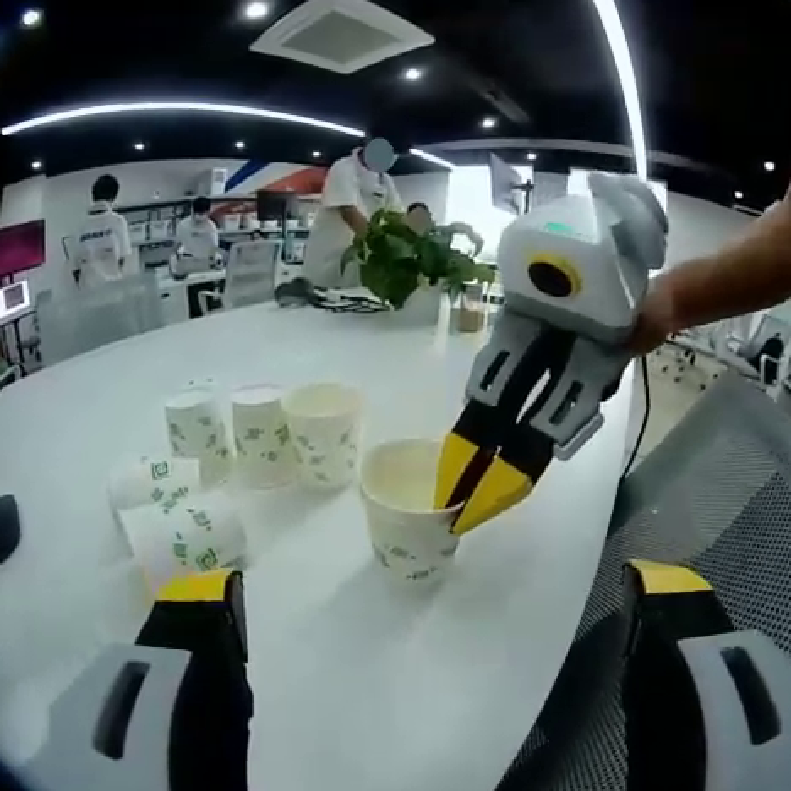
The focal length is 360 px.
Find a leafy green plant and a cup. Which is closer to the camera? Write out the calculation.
Leafy green plant: at (398, 257), depth ≈ 78.3 cm
Cup: at (318, 435), depth ≈ 27.6 cm
Comparison: 27.6 < 78.3
Closer: cup
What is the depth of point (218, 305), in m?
2.146
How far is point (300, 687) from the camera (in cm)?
15.0
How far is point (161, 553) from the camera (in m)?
0.160
